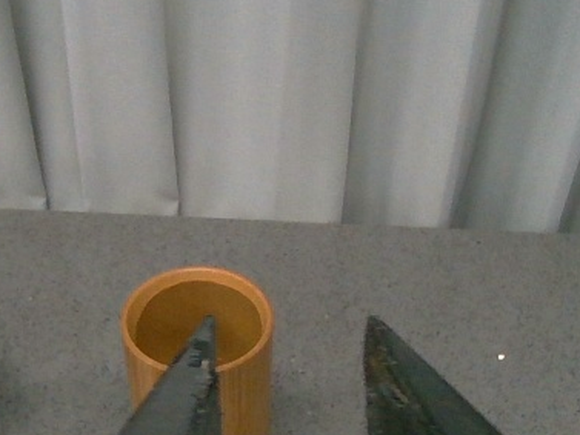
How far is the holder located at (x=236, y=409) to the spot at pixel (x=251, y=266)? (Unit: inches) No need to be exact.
About 10 in
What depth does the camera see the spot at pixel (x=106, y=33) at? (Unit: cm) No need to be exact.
About 51 cm
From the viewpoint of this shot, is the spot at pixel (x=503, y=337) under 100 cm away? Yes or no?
Yes
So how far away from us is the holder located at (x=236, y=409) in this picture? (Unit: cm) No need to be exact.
About 32 cm
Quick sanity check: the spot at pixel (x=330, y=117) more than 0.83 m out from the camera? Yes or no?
No
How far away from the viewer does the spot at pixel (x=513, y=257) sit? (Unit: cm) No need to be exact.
About 61 cm
